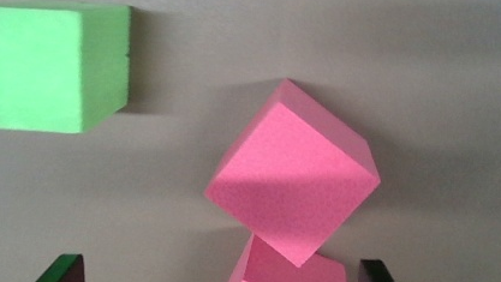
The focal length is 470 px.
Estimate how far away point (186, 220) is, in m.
0.29
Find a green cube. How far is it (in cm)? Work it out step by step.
Location: (47, 66)
Edge pixels: (45, 6), (45, 132)
Apparent size = 132 − 6 = 126 px
Real size ≈ 6.0 cm
Depth = focal length × real size / apparent size = 470 × 6.0 / 126 = 22.4 cm
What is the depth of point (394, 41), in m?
0.25
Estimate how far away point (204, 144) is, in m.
0.28
